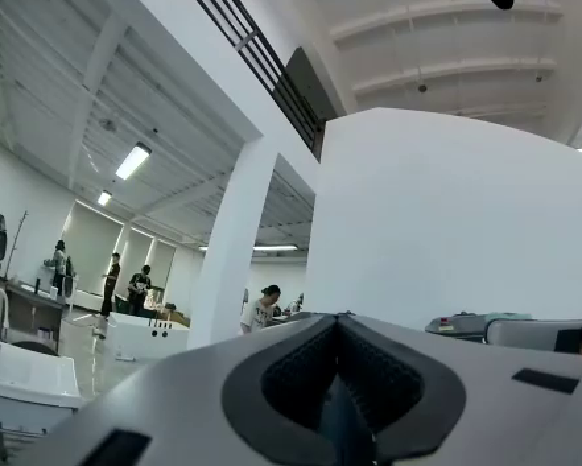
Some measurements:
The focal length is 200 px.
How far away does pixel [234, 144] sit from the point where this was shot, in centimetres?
209.5 cm.

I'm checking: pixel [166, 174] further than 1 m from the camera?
yes

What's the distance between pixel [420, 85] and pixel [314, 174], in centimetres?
378.0 cm or so.

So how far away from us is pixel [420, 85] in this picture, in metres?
Somewhere near 3.198 m.

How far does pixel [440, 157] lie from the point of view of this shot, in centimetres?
The camera is 162.0 cm from pixel [440, 157].

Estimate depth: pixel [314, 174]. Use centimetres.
The camera is 233.1 cm from pixel [314, 174].

